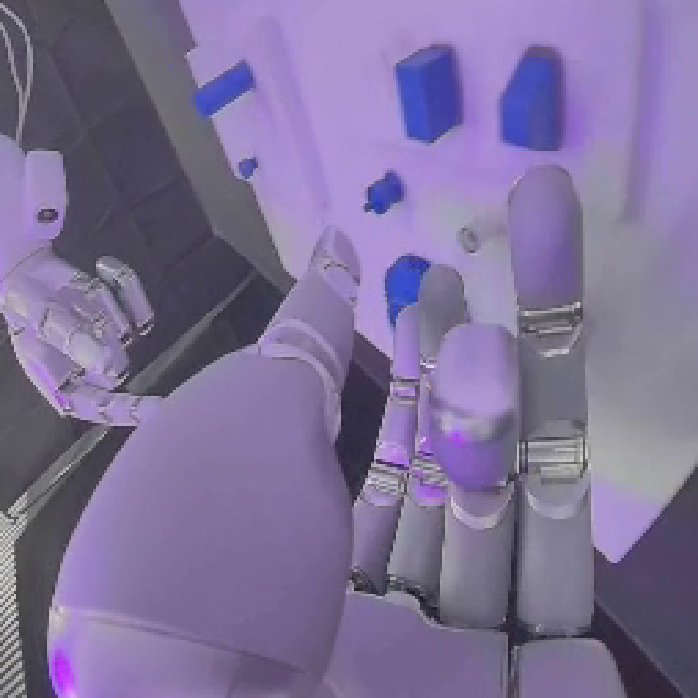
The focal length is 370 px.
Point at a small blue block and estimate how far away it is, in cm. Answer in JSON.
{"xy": [427, 81], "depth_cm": 10.3}
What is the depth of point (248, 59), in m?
0.204
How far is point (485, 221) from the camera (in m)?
0.144
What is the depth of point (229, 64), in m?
0.230
